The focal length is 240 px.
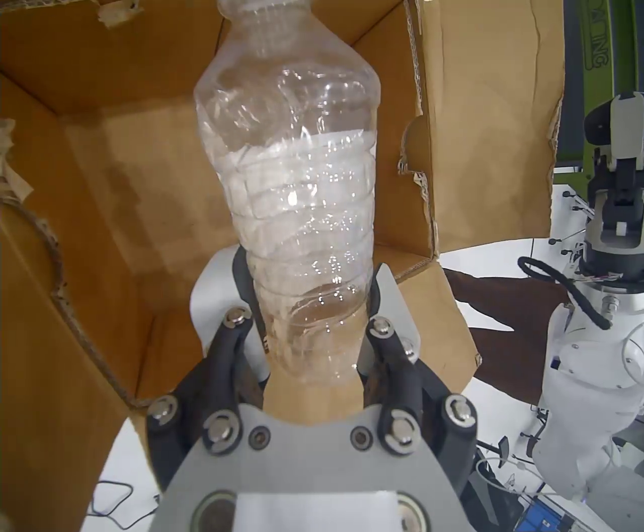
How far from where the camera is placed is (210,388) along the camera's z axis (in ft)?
0.228

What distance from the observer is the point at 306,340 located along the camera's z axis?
0.374 ft

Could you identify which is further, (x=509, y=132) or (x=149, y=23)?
(x=509, y=132)

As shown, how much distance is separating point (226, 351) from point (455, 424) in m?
0.072

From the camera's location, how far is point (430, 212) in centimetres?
24.4

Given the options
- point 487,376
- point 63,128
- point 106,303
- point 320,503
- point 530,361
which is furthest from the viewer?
point 487,376

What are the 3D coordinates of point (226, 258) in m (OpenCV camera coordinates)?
(-0.041, -0.004, 0.112)

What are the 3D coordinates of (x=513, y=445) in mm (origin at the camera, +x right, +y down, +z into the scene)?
(2479, 2207, 2739)

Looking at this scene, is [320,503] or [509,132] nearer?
[320,503]

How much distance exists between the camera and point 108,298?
17.8 cm

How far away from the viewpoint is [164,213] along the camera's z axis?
0.869 feet

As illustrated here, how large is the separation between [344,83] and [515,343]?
2.966ft

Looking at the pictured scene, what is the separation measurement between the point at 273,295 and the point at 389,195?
0.734ft

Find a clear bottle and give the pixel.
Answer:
[297,201]

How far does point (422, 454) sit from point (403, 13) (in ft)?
0.949

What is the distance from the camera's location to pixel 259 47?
71mm

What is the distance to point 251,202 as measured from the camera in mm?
88

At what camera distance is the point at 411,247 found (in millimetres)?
278
